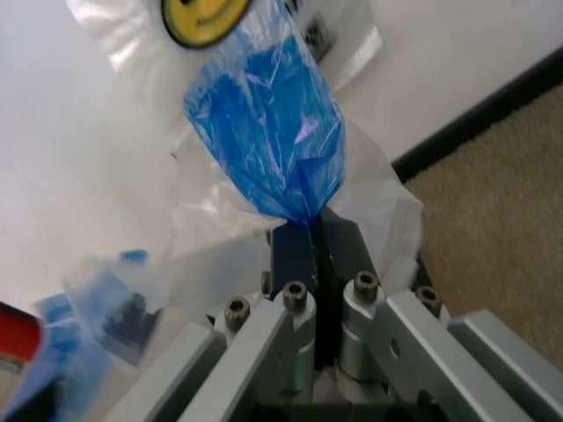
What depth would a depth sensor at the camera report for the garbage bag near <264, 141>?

The garbage bag near <264, 141> lies at roughly 0.117 m from the camera.

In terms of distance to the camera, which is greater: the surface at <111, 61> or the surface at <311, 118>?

For the surface at <111, 61> versus the surface at <311, 118>, the deeper object is the surface at <111, 61>.

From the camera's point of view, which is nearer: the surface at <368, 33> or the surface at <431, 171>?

Between the surface at <368, 33> and the surface at <431, 171>, the one that comes first in depth is the surface at <368, 33>.

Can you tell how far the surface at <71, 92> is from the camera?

Along the camera's viewing axis, the surface at <71, 92> is 0.421 m out.

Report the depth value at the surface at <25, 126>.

Relative to the camera, the surface at <25, 126> sits at a depth of 0.446 m.

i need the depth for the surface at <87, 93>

The surface at <87, 93> appears at a camera distance of 0.423 m.

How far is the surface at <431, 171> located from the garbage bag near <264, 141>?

The surface at <431, 171> and the garbage bag near <264, 141> sit about 0.506 m from each other.

